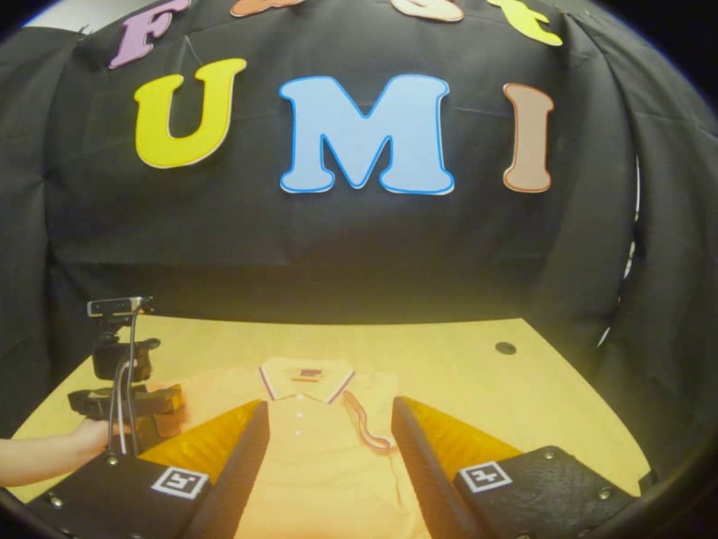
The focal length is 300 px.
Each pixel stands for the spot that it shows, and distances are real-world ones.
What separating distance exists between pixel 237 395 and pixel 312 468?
195 millimetres

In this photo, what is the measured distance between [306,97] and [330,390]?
2.123 feet

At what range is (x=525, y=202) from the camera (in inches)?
23.37

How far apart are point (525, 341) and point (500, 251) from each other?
0.256m

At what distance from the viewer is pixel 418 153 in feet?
1.785

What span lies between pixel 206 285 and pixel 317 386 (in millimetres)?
377

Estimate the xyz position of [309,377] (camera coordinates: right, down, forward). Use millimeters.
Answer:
(-87, 222, 497)

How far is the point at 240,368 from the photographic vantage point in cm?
48.6

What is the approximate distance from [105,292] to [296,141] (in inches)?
27.38

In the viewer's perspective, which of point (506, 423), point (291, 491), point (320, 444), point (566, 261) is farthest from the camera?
point (566, 261)

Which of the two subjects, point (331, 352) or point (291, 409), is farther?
point (331, 352)

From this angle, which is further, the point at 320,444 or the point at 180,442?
the point at 320,444

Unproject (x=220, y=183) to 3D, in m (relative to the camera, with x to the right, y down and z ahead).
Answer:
(-0.291, -0.213, 0.555)

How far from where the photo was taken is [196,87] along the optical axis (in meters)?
0.483

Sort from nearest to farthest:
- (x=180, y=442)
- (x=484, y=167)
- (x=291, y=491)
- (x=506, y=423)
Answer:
(x=180, y=442), (x=291, y=491), (x=506, y=423), (x=484, y=167)

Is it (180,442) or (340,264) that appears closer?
(180,442)

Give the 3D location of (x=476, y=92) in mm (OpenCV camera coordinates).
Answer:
(271, -438, 493)

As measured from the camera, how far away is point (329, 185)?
0.567 metres

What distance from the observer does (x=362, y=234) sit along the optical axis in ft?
1.989

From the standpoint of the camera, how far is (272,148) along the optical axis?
0.540 metres

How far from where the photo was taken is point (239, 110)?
510mm

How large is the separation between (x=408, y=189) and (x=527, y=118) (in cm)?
36.1

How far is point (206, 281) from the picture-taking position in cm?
62.1
